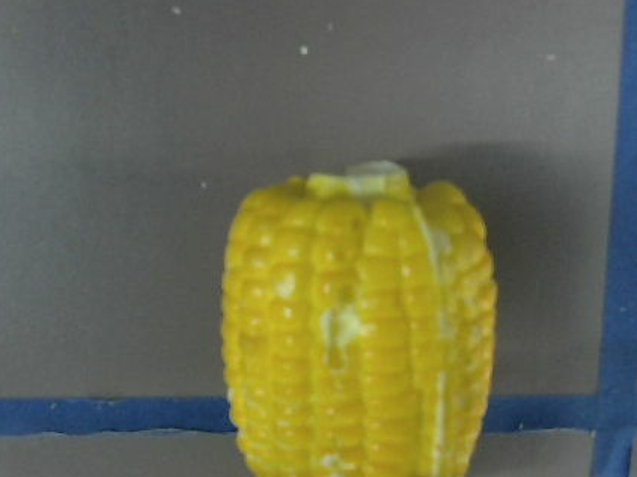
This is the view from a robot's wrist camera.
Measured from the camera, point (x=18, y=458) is 7.1 inches away.
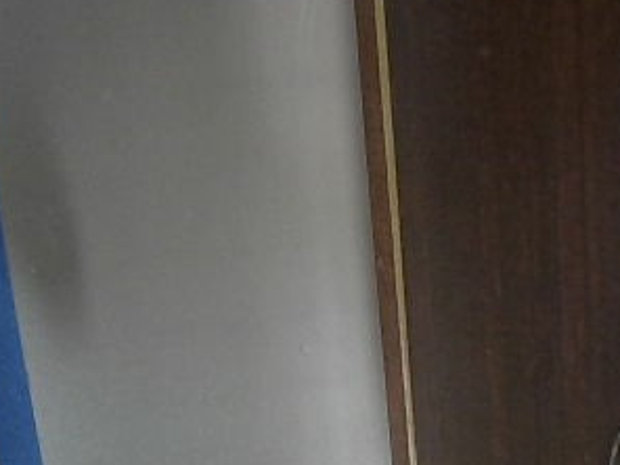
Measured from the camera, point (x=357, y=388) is 10.5 inches away.
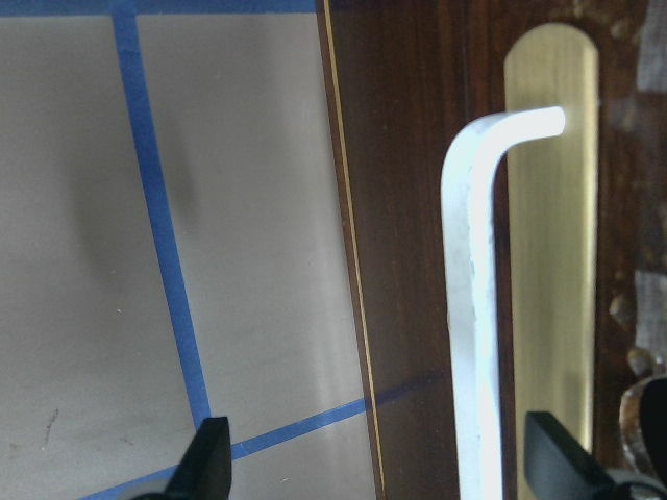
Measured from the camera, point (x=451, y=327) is 5.4 inches away.
